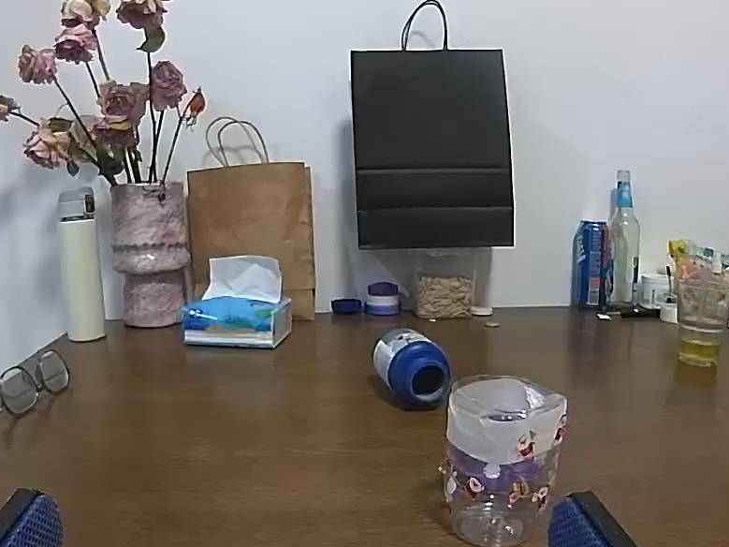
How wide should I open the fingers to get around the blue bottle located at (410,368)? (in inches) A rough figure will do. 3 inches
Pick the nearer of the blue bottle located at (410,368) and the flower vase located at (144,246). the blue bottle
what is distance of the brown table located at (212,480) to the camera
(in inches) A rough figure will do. 17 inches
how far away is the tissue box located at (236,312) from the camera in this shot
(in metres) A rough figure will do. 0.81 metres
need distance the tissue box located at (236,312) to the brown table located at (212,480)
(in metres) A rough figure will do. 0.41 metres
